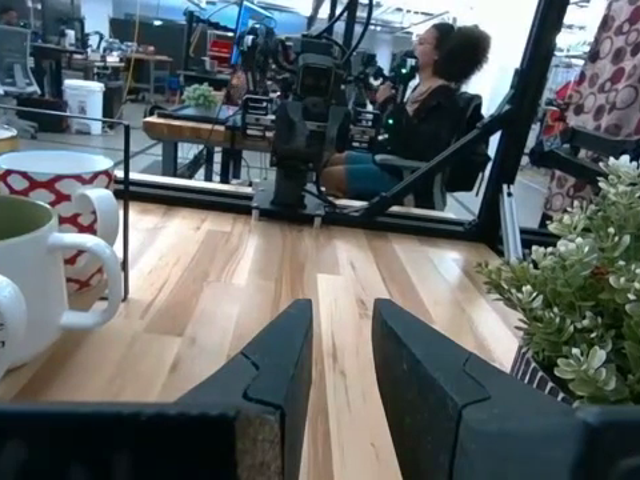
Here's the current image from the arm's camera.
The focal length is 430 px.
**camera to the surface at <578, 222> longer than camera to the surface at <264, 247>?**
No.

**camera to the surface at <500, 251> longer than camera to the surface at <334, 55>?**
Yes.

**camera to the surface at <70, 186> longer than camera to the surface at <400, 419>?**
Yes.

